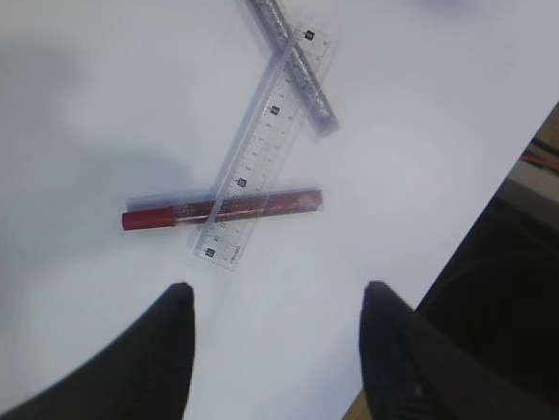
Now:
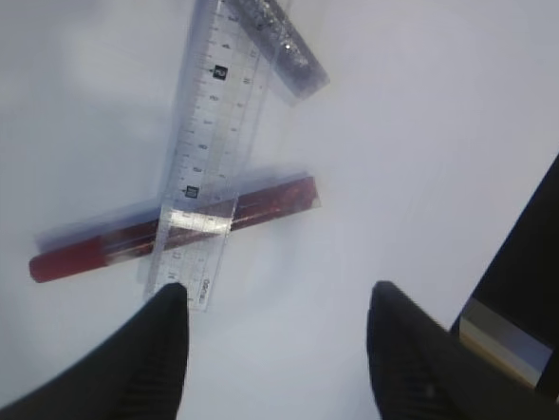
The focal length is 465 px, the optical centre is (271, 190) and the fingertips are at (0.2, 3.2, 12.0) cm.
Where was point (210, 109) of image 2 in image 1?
[264, 131]
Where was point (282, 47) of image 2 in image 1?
[314, 102]
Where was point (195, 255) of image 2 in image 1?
[234, 228]
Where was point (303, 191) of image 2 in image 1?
[313, 198]
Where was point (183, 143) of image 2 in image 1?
[243, 149]
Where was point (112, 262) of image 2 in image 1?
[177, 224]
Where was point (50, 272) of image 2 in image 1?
[134, 224]
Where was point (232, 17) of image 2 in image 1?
[289, 80]
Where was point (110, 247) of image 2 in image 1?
[178, 213]
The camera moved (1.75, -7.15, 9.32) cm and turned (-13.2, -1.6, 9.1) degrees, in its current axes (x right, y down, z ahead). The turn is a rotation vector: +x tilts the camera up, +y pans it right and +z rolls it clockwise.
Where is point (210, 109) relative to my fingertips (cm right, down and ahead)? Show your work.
Match in image 1: (264, 131)
Lens distortion: small
Corrected for the turn = (264, 131) rotated by (13.2, 1.6, -9.1) degrees = (258, 18)
Disparity in y = 18 - 109 = -91 px
Pixels from centre = 18 - 190 = -172 px
Depth = (focal length * move down - pixels from centre * move ahead) / disparity = (465 * (-7.15) - (-172) * 9.32) / (-91) = (-3324.75 - (-1603.04)) / (-91) = -1721.71 / (-91) = 18.9 cm
Right of the camera = (x - centre x) * depth / focal length = (210 - 271) * 18.9 / 465 = -2.5 cm
Down from the camera = (y - centre y) * depth / focal length = (109 - 190) * 18.9 / 465 = -3.3 cm
From the fingertips = (right, down, depth) - fingertips = (-2.5, -3.3, 18.9) - (0.2, 3.2, 12.0) = (-2.7, -6.5, 6.9) cm
Would the fingertips close on that exact spot? no
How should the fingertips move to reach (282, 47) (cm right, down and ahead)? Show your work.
Match in image 1: (314, 102)
Lens distortion: small
Corrected for the turn = (314, 102) rotated by (13.2, 1.6, -9.1) degrees = (306, -24)
Disparity in y = -24 - 47 = -71 px
Pixels from centre = -24 - 190 = -214 px
Depth = (focal length * move down - pixels from centre * move ahead) / disparity = (465 * (-7.15) - (-214) * 9.32) / (-71) = (-3324.75 - (-1994.48)) / (-71) = -1330.27 / (-71) = 18.7 cm
Right of the camera = (x - centre x) * depth / focal length = (282 - 271) * 18.7 / 465 = 0.4 cm
Down from the camera = (y - centre y) * depth / focal length = (47 - 190) * 18.7 / 465 = -5.8 cm
From the fingertips = (right, down, depth) - fingertips = (0.4, -5.8, 18.7) - (0.2, 3.2, 12.0) = (0.2, -9.0, 6.7) cm
Would the fingertips close on that exact spot? no
